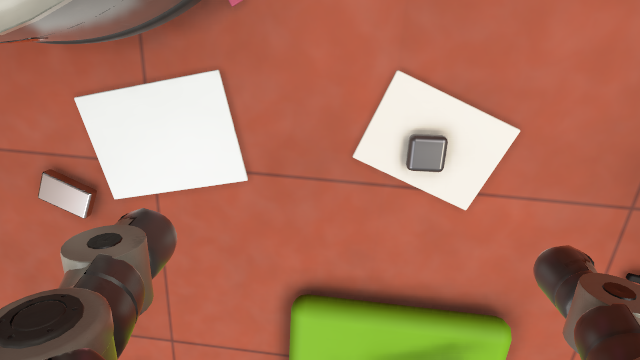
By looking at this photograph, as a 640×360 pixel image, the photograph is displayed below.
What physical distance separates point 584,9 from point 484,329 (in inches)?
17.37

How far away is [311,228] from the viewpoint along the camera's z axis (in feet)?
1.920

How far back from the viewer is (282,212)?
58.1cm

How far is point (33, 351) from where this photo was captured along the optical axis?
83mm

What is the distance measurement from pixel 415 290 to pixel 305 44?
1.322 feet

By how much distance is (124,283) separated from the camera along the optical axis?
116mm

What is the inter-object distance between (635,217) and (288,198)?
1.582ft

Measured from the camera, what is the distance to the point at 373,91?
0.503 m

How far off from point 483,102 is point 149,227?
458 millimetres

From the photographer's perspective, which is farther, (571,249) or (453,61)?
(453,61)

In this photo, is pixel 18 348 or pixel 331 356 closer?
pixel 18 348

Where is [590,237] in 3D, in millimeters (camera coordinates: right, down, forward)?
(383, 81, 544)

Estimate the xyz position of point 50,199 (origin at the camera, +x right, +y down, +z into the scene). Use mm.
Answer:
(-416, 30, 594)

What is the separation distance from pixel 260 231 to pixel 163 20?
32.0cm

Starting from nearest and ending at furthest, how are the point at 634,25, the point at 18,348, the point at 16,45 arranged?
1. the point at 18,348
2. the point at 634,25
3. the point at 16,45

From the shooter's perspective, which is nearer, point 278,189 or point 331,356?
point 278,189

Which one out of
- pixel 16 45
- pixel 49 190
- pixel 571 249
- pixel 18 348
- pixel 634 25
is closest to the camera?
pixel 18 348

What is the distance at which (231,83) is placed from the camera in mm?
518

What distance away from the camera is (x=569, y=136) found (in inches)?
19.59

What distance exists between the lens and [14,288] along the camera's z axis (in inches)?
27.23

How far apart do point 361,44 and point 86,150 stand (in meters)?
0.432

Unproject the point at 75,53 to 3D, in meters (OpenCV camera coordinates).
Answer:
(-0.334, -0.173, 0.525)

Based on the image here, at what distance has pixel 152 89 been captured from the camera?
1.730 feet
